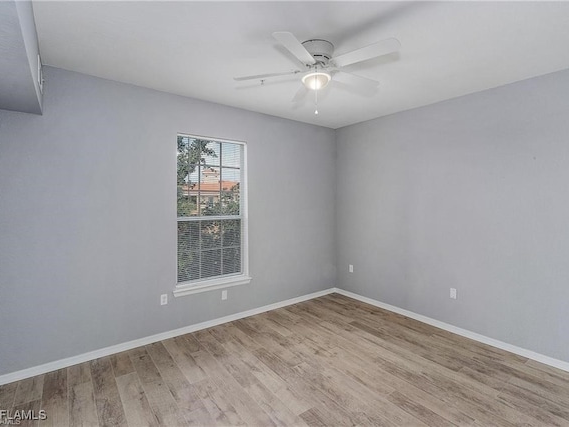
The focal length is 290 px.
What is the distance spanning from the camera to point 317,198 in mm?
4587

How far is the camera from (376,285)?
4.17 m

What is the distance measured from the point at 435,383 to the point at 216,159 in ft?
10.6

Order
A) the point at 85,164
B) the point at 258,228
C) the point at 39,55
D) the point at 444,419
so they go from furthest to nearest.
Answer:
the point at 258,228 → the point at 85,164 → the point at 39,55 → the point at 444,419

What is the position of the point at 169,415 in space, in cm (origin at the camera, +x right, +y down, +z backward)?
(-80, 142, -210)

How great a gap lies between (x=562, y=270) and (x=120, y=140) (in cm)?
433

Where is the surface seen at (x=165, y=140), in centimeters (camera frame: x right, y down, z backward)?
(-128, -79, -324)

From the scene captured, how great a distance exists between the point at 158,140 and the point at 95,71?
78 centimetres

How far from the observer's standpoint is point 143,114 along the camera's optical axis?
311 centimetres

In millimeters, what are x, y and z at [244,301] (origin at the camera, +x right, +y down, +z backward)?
(-510, 1139, -3833)

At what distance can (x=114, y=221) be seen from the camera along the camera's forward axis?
296 cm

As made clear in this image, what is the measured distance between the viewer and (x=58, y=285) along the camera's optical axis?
2.70m

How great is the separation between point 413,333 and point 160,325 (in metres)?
2.80

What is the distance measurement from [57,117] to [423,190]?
12.8ft

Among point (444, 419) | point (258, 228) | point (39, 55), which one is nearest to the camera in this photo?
point (444, 419)

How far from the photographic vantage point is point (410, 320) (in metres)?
3.63

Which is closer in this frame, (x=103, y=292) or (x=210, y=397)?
(x=210, y=397)

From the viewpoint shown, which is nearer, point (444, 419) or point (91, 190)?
point (444, 419)

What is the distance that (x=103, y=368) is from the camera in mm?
2691

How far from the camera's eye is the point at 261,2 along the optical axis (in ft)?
5.75

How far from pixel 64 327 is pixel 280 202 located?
267cm

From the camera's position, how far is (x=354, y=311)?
396 cm

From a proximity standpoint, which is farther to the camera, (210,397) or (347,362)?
(347,362)
